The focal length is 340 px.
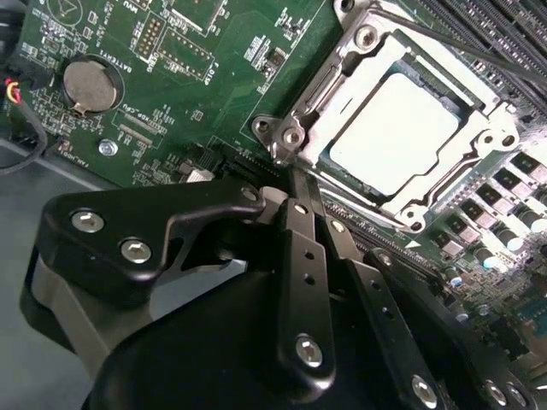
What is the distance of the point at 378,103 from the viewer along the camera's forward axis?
0.135 m

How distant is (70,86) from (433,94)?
147mm

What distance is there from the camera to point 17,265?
0.502ft

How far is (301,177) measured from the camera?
0.485ft

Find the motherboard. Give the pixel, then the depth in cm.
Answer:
(214, 77), 13.8 cm

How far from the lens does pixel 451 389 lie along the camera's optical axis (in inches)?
3.25

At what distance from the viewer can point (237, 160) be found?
0.151 metres

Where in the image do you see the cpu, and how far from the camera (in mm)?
(396, 139), 143 mm

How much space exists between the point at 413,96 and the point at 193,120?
9.1cm

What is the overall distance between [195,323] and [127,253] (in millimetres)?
20

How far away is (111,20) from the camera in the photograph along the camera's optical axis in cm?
12.7

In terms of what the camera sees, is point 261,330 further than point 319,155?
No

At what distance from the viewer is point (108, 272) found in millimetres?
65

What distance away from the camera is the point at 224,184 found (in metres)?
0.109

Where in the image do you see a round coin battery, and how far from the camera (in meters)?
(89,82), 0.132 meters

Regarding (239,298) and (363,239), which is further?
(363,239)

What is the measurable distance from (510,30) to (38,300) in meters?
0.175

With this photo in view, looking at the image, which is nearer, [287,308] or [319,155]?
[287,308]

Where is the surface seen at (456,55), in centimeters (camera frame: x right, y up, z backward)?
(7.3, 5.9, -13.2)

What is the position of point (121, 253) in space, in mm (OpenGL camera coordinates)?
(-31, -10, -68)
